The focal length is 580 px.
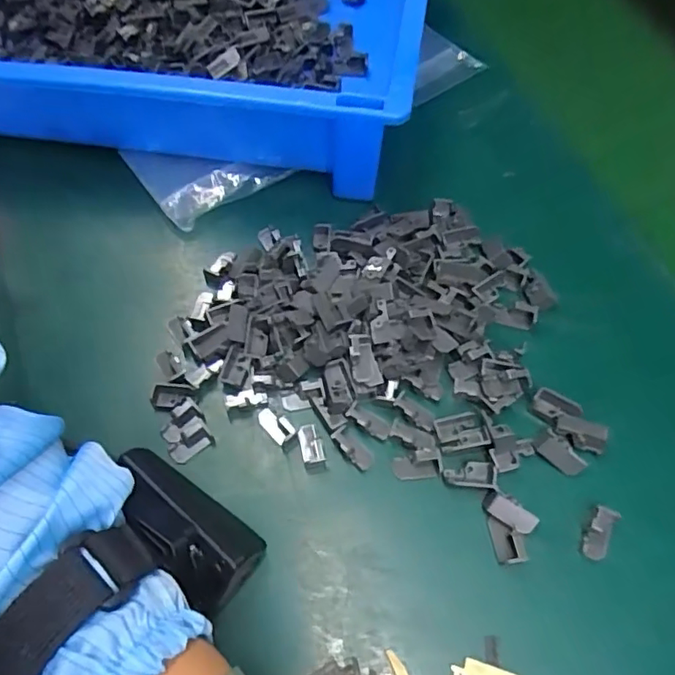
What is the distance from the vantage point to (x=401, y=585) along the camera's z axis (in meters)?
0.26

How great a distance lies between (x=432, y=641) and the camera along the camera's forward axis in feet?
0.80

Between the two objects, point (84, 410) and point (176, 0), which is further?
point (176, 0)

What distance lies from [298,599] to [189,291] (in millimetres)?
165

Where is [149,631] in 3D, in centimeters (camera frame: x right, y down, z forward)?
(-6.0, 9.3, 17.9)

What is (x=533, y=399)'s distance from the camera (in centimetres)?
28.7

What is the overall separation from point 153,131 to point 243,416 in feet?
0.57

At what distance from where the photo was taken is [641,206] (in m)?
0.36

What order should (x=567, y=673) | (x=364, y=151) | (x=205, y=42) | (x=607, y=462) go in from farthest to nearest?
(x=205, y=42), (x=364, y=151), (x=607, y=462), (x=567, y=673)

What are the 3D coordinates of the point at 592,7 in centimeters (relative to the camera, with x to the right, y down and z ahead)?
(48.9, -63.7, 118.4)

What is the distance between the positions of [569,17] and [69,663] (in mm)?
1353

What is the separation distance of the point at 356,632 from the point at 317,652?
18 millimetres

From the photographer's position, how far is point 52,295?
1.028 ft

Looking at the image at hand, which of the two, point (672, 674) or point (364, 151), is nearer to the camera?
point (672, 674)

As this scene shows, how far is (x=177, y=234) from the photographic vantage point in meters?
0.33

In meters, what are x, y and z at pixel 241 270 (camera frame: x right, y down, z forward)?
(-0.053, -0.036, 0.316)

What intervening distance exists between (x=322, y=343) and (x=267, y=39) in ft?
0.68

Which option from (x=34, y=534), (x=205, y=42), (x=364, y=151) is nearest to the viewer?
(x=34, y=534)

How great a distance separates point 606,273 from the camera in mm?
334

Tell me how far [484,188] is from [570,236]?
0.06 m

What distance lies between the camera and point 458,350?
0.29m

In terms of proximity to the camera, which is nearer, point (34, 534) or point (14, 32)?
point (34, 534)

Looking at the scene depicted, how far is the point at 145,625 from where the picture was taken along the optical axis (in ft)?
0.59
